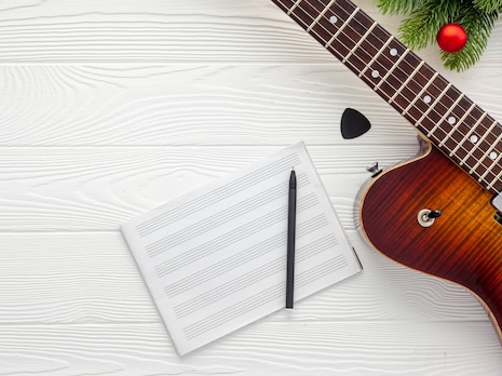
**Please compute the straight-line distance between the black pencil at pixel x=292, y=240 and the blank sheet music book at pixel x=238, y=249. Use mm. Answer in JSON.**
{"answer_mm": 57}

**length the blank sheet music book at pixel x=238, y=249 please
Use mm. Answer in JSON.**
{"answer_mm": 210}

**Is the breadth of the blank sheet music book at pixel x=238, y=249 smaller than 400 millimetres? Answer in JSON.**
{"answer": true}

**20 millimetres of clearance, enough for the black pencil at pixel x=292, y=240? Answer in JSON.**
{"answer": true}

